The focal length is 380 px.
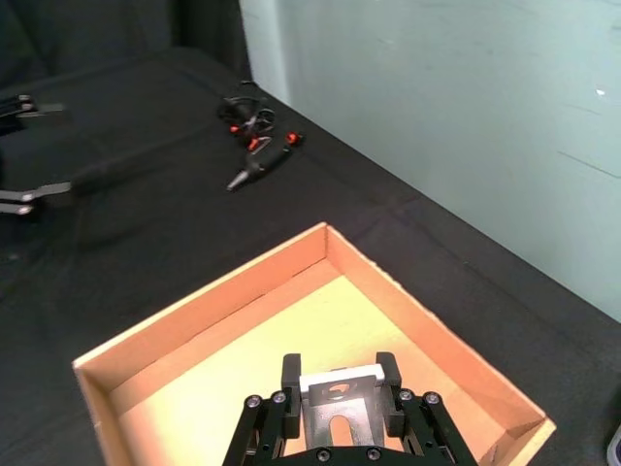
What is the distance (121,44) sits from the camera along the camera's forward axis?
0.717m

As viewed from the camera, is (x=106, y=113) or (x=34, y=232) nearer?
(x=34, y=232)

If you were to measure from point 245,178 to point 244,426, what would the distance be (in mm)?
316

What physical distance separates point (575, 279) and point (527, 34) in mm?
376

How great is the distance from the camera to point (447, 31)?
0.592m

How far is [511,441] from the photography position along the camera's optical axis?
23.5 cm

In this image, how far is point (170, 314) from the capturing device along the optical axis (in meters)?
0.261

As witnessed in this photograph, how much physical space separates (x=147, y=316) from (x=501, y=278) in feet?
0.965

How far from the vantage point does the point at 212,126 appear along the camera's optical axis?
508mm

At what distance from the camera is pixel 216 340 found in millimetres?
286

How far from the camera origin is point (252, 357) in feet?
0.906

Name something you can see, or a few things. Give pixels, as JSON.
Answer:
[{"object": "angle iron", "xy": [339, 414]}]

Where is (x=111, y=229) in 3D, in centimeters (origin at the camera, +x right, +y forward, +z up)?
(-19.5, 37.4, 0.4)

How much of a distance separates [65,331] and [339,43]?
75.0 cm

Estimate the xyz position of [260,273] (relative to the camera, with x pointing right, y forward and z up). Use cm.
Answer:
(-3.8, 29.7, -3.1)

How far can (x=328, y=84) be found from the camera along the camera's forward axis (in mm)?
910

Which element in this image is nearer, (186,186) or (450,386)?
(450,386)

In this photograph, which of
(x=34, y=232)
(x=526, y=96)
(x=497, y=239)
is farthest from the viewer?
(x=497, y=239)
